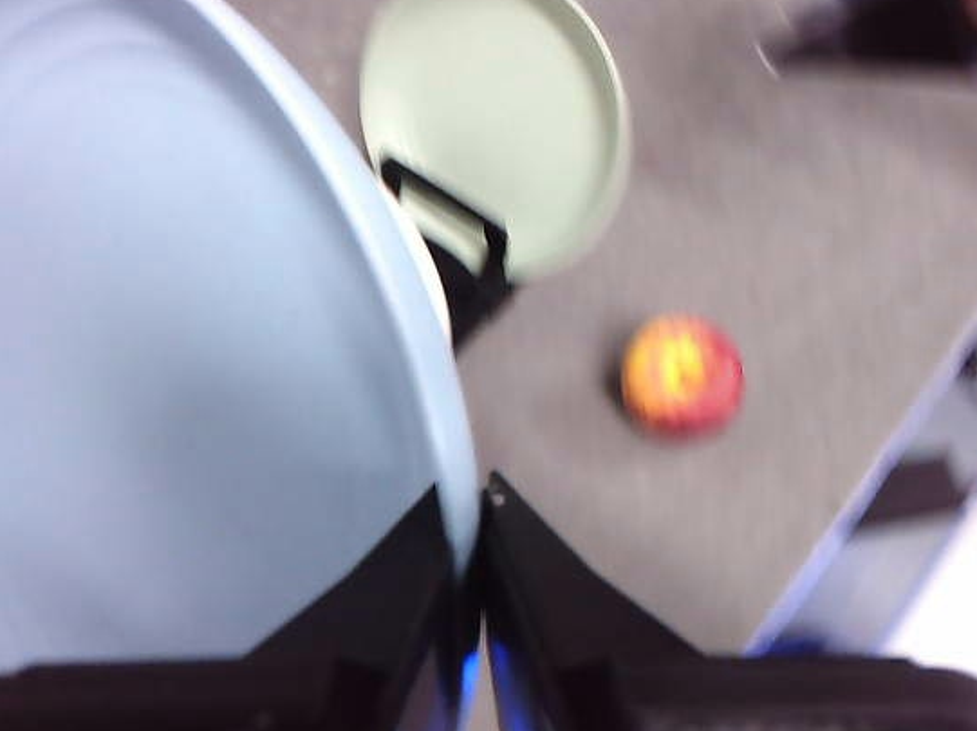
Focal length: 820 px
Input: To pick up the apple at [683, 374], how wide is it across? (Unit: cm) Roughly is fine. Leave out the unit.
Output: 7
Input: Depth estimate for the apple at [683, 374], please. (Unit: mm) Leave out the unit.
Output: 478
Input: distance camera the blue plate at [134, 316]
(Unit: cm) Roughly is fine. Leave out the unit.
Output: 17
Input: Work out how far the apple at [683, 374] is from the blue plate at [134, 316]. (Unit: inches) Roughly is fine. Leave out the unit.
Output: 14
